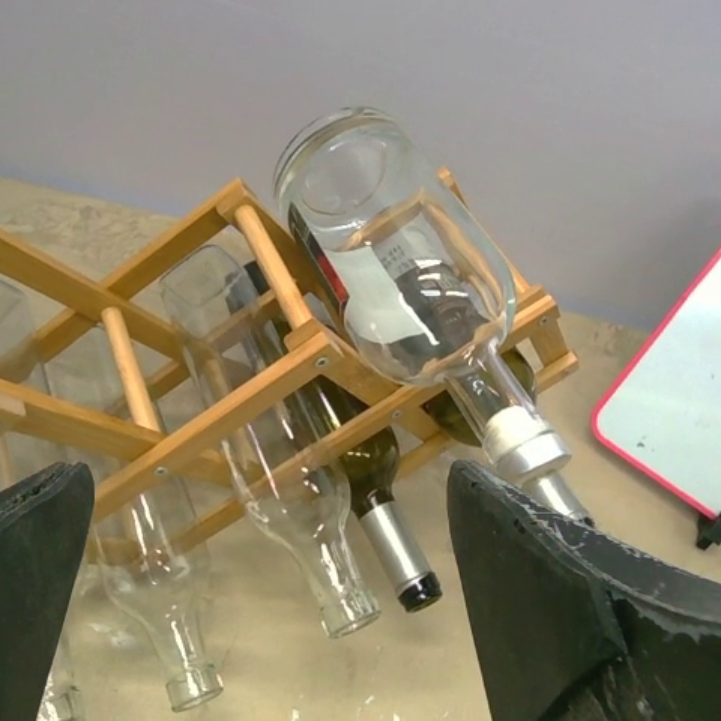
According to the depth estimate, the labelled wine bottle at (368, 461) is 45.0 cm from the camera.
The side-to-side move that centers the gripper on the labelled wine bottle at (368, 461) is 5.5 cm right.
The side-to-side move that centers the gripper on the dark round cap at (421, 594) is 8.4 cm right.
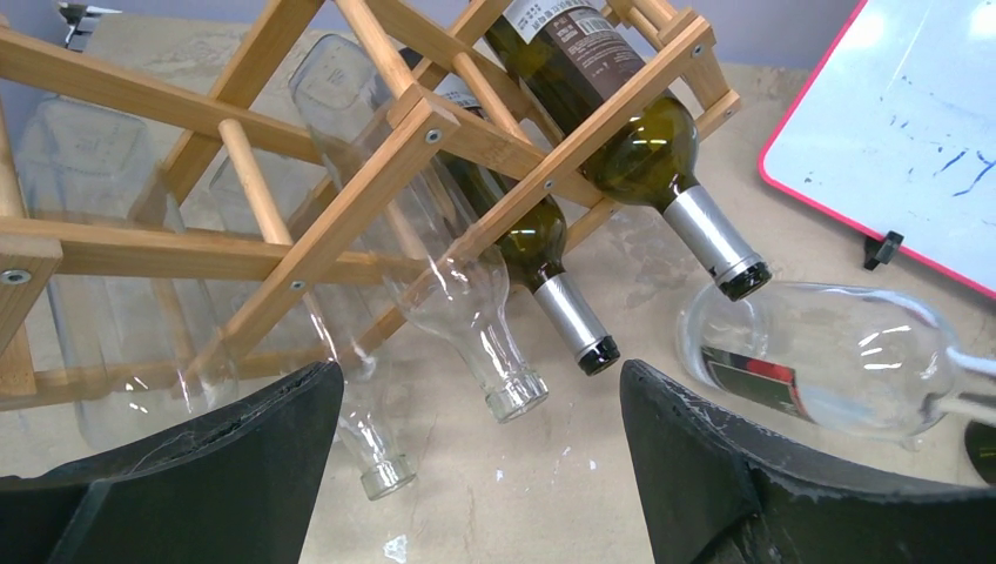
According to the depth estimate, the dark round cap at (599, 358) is 33.0 cm from the camera.
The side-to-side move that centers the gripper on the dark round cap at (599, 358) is 6.9 cm right.
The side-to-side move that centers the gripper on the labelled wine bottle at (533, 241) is 2.7 cm right.
